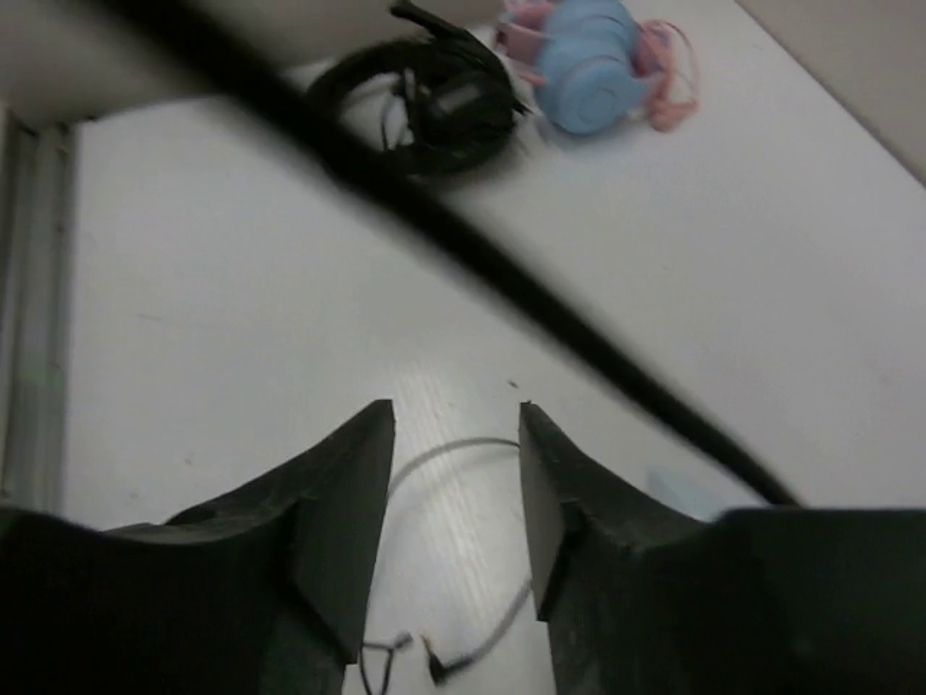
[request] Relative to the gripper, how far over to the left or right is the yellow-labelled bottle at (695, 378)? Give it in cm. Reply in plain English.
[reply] I don't see the yellow-labelled bottle anywhere in the frame.
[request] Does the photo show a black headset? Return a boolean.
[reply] true
